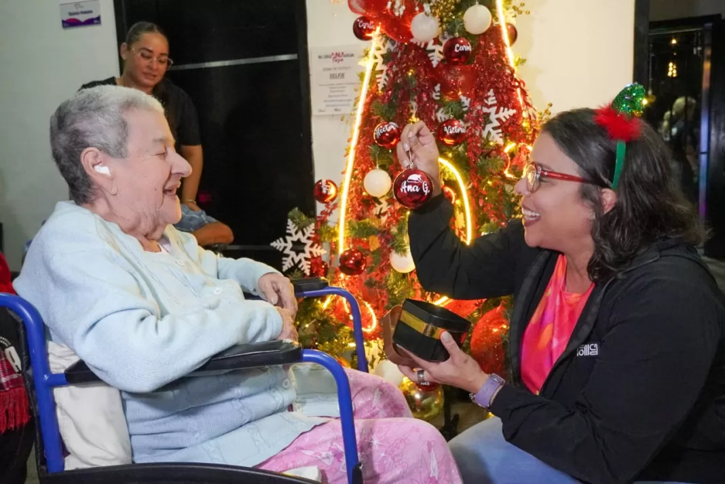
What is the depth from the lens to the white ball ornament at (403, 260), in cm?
234.0
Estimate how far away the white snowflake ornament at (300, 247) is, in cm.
258.4
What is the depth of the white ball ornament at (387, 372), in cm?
254.9
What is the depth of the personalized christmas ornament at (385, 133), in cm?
220.1
